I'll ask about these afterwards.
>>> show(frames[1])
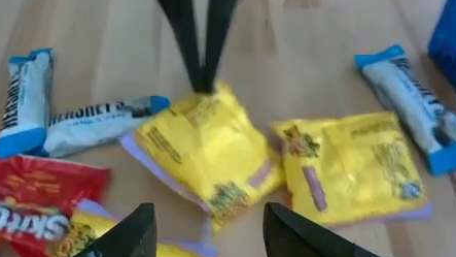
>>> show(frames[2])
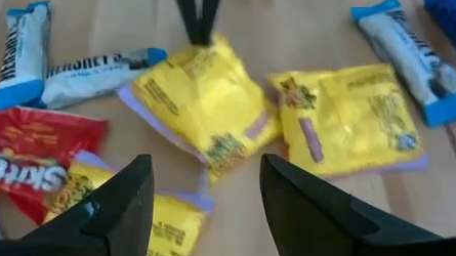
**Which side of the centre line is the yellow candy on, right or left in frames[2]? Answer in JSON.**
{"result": "right"}

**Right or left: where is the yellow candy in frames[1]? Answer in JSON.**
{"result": "right"}

